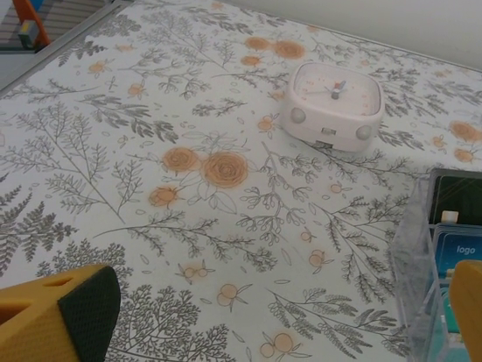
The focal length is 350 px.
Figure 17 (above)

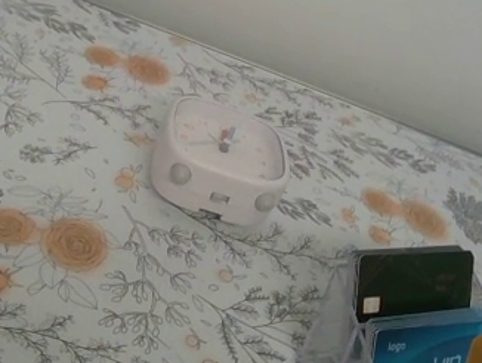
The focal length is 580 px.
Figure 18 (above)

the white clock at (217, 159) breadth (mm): 90
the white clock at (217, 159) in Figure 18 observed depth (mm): 396
